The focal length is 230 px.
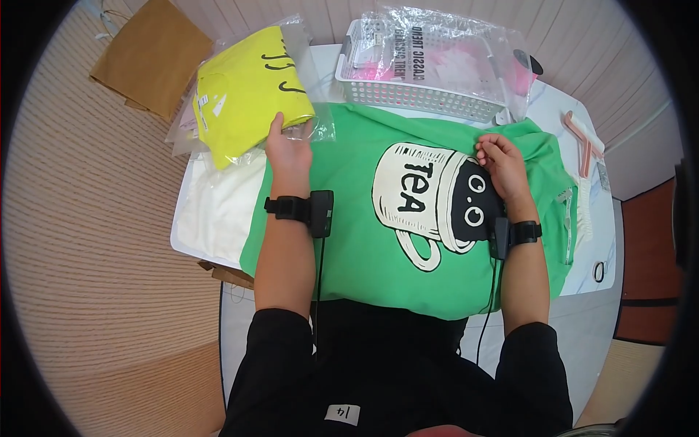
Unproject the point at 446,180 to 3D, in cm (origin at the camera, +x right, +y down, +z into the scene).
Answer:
(16.9, -6.1, 35.5)

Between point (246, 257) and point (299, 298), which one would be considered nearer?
point (299, 298)

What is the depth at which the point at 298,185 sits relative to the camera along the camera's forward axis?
33.2 cm

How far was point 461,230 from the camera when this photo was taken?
13.21 inches

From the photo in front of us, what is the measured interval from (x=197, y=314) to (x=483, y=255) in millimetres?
1207

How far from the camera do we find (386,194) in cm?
36.6

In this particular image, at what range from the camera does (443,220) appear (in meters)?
0.345

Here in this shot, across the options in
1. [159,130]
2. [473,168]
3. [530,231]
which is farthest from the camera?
[159,130]

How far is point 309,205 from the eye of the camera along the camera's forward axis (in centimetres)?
32.1

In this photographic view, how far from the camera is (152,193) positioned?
2.021 feet

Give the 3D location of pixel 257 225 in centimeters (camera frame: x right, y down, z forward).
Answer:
(-16.4, 1.8, 38.9)

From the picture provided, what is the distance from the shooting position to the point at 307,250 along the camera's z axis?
32.2 cm

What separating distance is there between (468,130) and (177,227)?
62.7 centimetres

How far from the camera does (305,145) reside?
1.207ft

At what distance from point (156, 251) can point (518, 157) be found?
3.725 ft

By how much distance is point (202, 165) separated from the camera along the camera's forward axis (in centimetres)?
42.3

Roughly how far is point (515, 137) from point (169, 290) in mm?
1254

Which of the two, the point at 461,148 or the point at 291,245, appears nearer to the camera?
the point at 291,245

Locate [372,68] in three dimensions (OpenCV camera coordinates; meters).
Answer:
(0.055, -0.326, 0.418)

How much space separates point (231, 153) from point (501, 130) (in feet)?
1.753

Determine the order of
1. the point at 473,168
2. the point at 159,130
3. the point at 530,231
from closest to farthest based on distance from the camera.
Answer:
the point at 530,231 → the point at 473,168 → the point at 159,130

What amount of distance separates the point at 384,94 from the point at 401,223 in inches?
9.44

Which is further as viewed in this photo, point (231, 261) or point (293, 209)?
point (231, 261)
